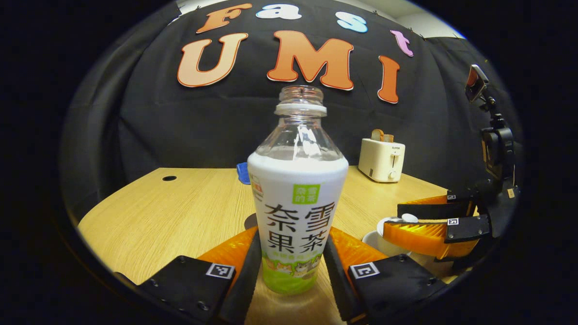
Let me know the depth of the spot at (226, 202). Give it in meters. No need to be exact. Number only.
0.30
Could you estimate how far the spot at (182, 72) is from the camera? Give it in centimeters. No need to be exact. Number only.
39
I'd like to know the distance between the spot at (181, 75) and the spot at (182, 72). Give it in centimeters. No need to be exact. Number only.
2
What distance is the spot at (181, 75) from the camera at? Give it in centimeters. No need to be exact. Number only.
39
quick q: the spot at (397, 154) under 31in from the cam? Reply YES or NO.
YES
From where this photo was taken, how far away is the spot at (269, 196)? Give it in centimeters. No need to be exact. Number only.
8
